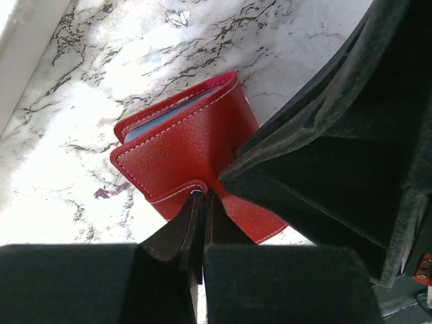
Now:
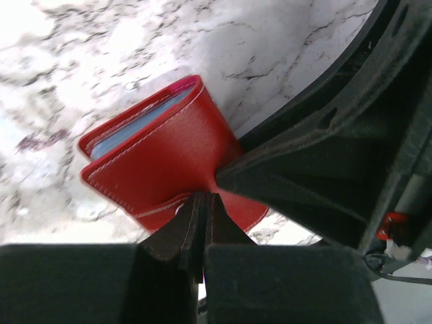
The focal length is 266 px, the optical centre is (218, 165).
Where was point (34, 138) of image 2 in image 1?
[106, 188]
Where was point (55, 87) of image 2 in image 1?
hidden
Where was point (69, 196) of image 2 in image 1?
[130, 231]
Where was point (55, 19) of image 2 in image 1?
[124, 105]
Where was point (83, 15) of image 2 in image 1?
[144, 100]
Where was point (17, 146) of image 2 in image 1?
[94, 194]
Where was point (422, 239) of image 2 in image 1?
out of view
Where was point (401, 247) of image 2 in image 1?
moved
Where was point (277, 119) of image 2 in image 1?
moved
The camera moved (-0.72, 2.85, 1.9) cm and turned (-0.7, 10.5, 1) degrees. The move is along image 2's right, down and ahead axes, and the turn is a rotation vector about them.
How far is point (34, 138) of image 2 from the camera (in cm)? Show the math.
In image 1: (106, 188)
Lens distortion: small
Corrected for the turn = (106, 188) rotated by (0.7, -10.5, -1) degrees = (44, 190)
Shift in y = 190 − 138 = 52 px
Pixels from centre = 190 − 165 = 25 px
Depth = (focal length × move down − pixels from centre × move ahead) ÷ shift = (266 × 2.85 − 25 × 1.9) ÷ 52 = (758.1 − 47.5) ÷ 52 = 710.6 ÷ 52 = 13.7 cm
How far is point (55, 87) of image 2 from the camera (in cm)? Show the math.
In image 1: hidden, so can't triangulate
Estimated depth ≈ 12.3 cm
